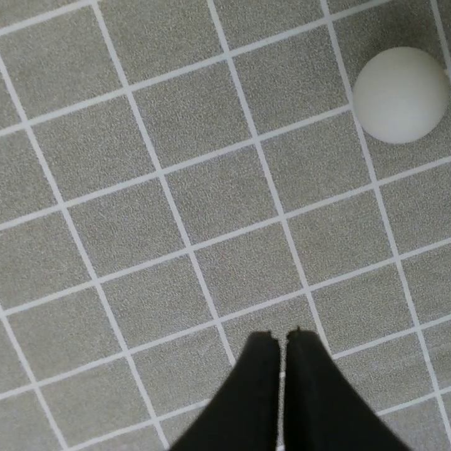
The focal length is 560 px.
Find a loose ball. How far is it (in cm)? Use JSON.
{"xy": [401, 93], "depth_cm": 23.2}
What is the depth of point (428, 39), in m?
0.259
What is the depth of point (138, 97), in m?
0.256
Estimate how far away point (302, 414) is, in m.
0.087
